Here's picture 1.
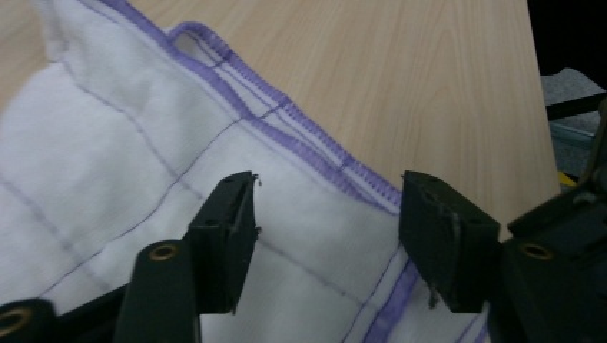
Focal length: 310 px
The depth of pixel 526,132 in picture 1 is 17.2 cm.
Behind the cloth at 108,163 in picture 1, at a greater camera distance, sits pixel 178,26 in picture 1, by 4.8 cm.
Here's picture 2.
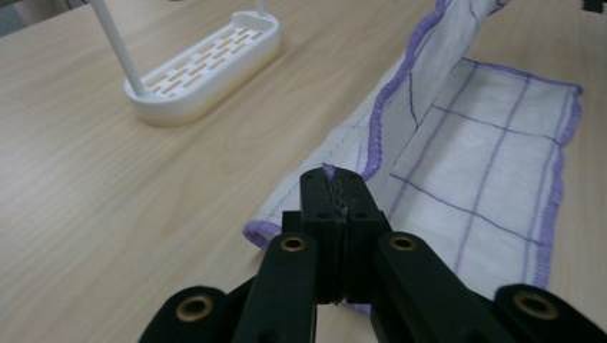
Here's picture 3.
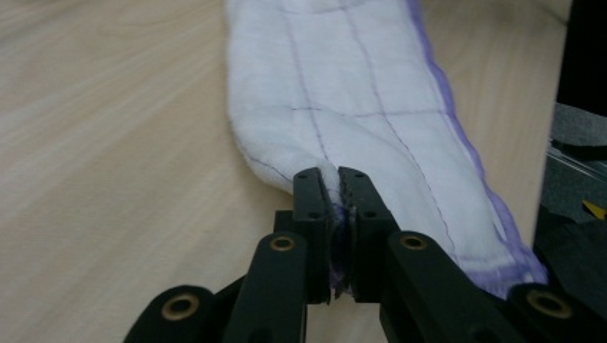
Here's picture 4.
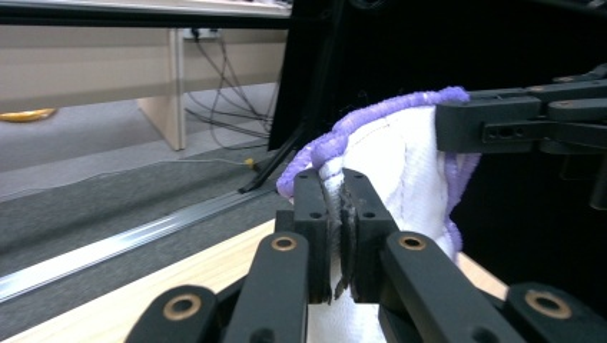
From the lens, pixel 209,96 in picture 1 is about 15.1 cm away.
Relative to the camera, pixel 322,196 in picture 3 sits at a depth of 9.0 cm.
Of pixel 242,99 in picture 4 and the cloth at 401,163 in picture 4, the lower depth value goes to the cloth at 401,163 in picture 4.
